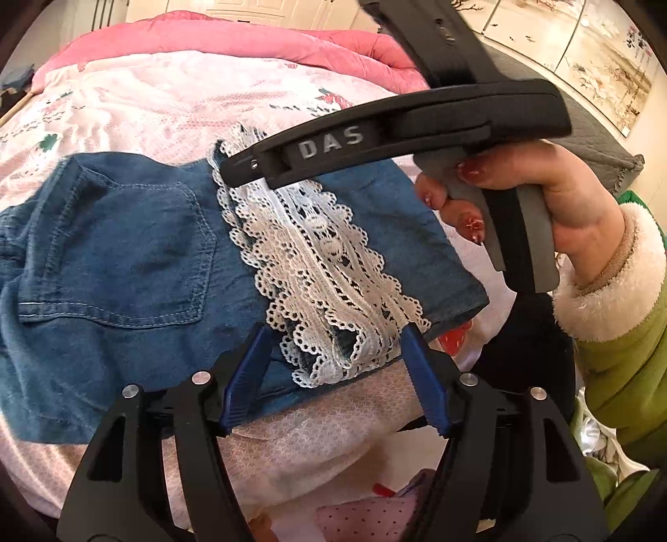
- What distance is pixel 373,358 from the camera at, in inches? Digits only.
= 5.5
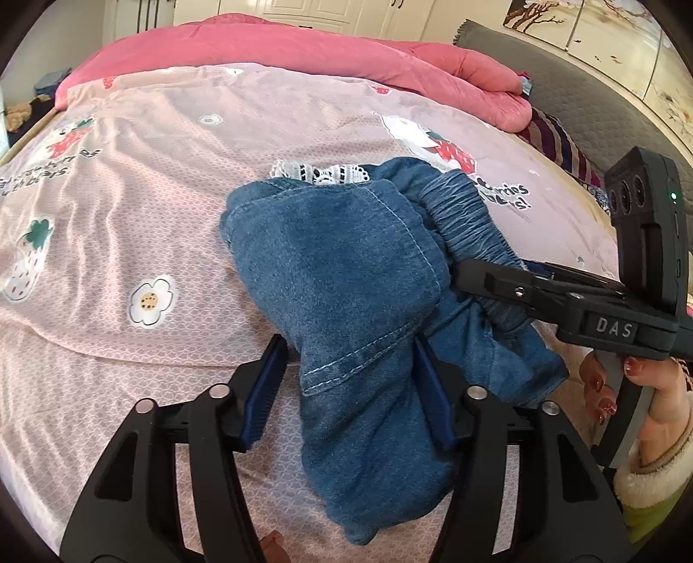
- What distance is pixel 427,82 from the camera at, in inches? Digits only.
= 20.9
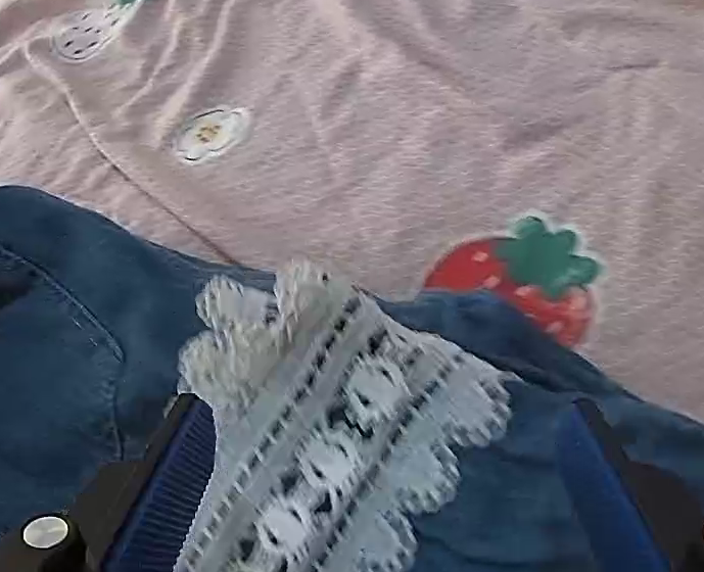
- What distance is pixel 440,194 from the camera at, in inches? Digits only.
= 9.0
